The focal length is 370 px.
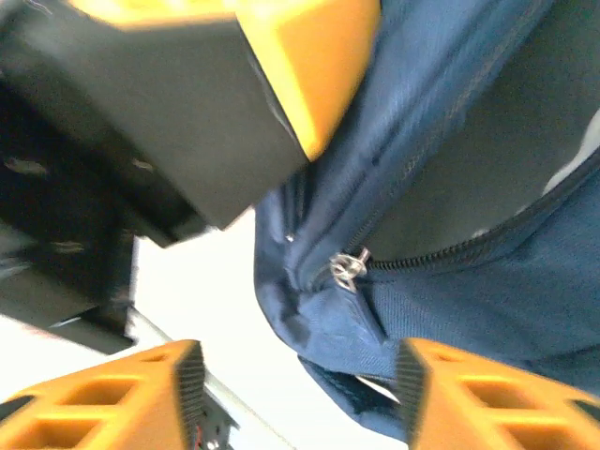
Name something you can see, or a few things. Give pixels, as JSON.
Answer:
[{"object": "bag", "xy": [469, 282]}]

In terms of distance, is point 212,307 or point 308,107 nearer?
point 308,107

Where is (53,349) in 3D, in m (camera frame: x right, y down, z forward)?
(-0.449, 0.233, 0.673)

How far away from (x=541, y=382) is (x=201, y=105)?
85 mm

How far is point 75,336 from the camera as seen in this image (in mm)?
85

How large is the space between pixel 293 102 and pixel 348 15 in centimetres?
2.4

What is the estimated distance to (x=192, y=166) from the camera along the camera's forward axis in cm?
8.6

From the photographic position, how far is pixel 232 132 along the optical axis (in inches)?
3.23

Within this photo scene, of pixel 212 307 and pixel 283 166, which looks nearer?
pixel 283 166

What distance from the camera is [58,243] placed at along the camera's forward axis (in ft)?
0.242

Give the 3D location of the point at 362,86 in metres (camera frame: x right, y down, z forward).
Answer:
(0.018, -0.038, 0.102)

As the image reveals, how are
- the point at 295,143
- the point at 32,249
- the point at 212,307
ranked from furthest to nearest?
1. the point at 212,307
2. the point at 295,143
3. the point at 32,249

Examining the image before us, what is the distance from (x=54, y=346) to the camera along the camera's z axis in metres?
0.675

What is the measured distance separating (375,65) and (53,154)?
0.080 m

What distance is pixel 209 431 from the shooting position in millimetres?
443

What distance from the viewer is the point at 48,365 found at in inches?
26.29

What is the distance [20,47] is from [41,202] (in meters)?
0.029

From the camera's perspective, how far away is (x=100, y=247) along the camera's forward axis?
0.285 ft
